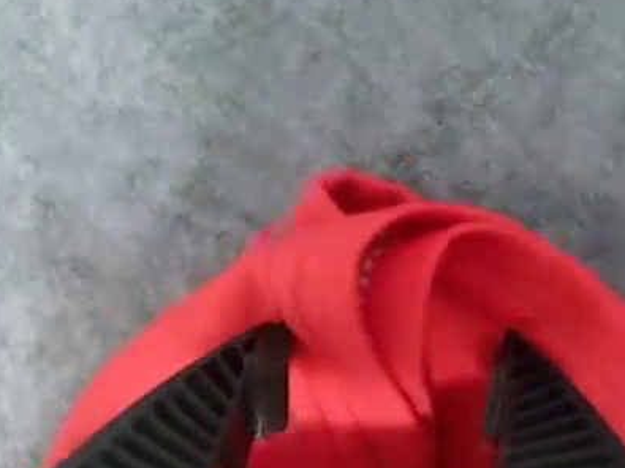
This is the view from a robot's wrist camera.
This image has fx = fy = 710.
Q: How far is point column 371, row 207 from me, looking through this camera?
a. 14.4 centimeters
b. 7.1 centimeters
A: a
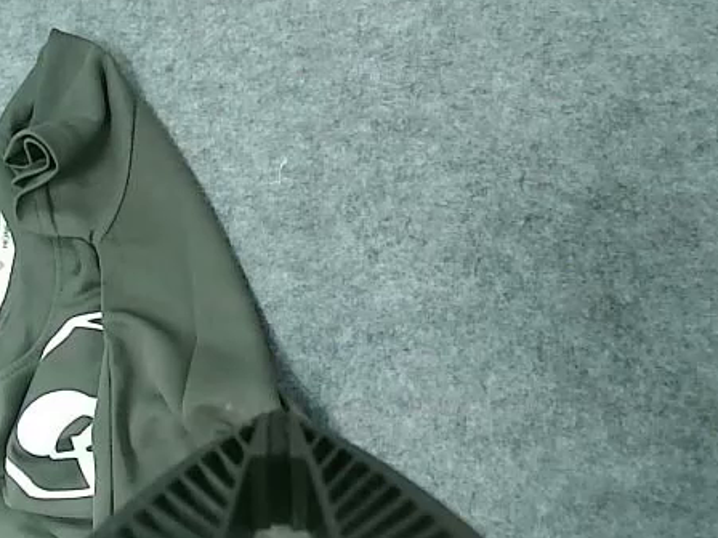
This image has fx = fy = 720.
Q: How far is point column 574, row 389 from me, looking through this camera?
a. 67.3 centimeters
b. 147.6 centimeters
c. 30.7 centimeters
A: c
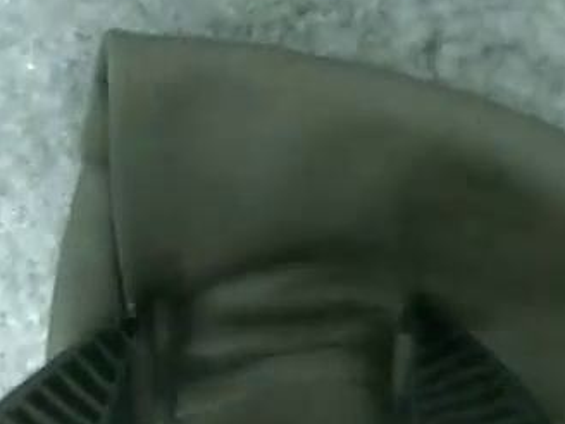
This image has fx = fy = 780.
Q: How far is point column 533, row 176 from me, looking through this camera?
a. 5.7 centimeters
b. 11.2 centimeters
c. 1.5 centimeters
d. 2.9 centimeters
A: b
